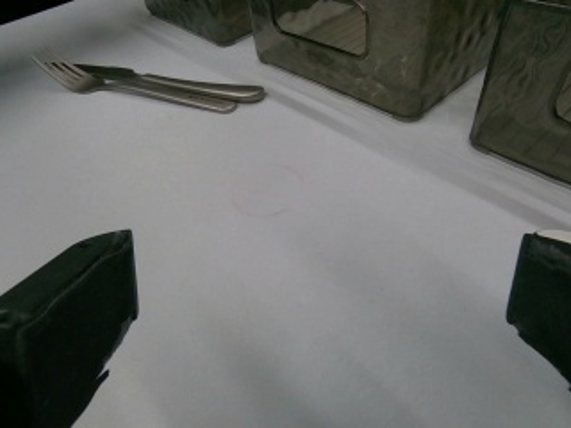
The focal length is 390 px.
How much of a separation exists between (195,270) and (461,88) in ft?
0.650

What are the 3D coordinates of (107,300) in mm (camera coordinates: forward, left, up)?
(73, 34, -16)

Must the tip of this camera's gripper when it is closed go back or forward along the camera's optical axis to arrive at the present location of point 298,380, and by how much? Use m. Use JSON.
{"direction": "forward", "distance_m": 0.027}

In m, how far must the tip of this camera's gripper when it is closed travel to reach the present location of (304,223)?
0.077

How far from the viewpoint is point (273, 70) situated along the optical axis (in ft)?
0.966

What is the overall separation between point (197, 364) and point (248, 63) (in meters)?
0.240

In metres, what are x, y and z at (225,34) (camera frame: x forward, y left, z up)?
(0.332, 0.051, 0.154)

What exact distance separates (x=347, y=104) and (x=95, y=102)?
19.7cm

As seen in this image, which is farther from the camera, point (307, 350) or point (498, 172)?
point (498, 172)

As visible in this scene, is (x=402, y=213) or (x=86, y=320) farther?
(x=402, y=213)

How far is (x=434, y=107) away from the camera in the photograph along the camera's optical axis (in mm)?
237

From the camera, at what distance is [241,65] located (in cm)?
30.8

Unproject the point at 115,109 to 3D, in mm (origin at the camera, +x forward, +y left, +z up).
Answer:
(291, 129, 79)

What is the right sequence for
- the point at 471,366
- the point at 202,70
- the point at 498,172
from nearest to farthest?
the point at 471,366 → the point at 498,172 → the point at 202,70

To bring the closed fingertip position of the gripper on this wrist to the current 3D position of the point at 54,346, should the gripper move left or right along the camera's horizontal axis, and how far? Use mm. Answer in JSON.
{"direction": "left", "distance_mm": 43}

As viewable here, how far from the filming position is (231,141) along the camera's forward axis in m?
0.243

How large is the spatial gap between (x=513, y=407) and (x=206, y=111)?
23.6 centimetres

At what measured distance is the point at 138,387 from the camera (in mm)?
147

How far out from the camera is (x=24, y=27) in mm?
448

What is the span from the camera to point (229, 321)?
16.0cm

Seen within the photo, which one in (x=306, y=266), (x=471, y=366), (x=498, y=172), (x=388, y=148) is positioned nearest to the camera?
(x=471, y=366)

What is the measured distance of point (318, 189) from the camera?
0.203 m

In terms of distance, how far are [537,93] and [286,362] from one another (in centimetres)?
15.8

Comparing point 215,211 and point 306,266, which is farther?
point 215,211

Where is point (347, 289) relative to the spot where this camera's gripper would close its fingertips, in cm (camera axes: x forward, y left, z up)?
(4.9, -1.8, -2.5)

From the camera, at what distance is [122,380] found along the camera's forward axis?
0.491 ft

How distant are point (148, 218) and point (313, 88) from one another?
14.3cm
